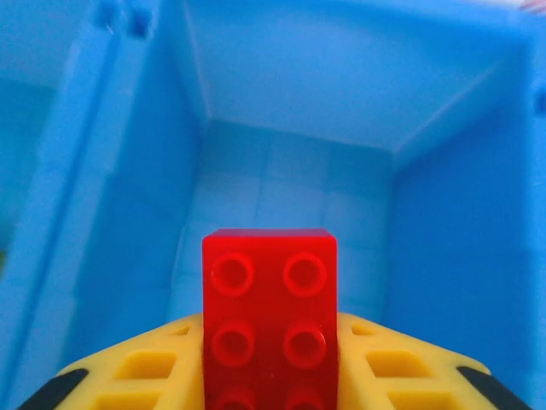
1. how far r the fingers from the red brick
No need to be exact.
Measured from the fingertips, the red brick is 2cm away.
